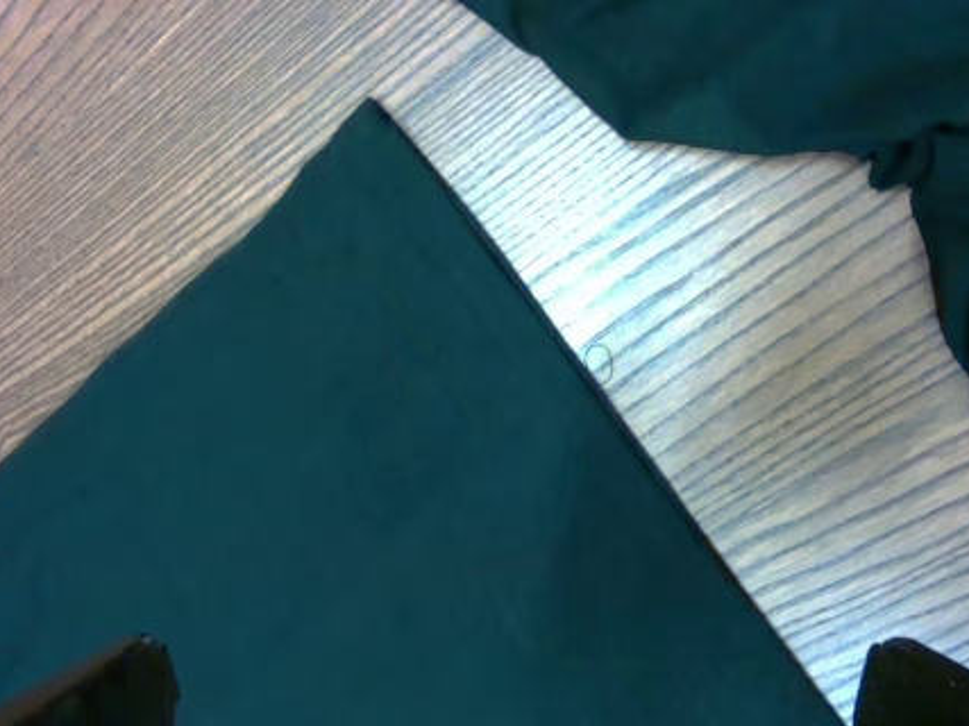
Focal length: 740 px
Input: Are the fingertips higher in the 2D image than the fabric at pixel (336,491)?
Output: No.
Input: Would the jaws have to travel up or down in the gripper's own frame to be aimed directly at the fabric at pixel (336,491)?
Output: Down.
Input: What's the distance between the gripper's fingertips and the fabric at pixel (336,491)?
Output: 226 mm.
